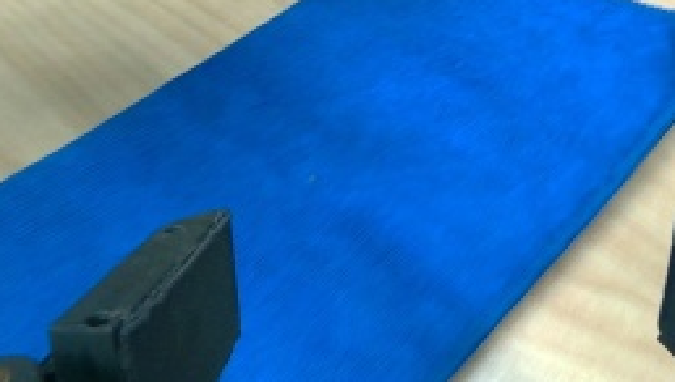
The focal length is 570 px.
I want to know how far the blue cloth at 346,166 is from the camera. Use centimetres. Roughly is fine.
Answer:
Around 19 centimetres
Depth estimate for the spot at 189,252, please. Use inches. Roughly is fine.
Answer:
Around 3 inches
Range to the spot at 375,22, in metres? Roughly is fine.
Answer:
Around 0.24 metres
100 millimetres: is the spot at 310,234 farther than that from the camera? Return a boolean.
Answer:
True
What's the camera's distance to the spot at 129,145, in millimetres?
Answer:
Around 215 millimetres
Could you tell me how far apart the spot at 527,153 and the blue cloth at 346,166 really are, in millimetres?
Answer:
Around 61 millimetres
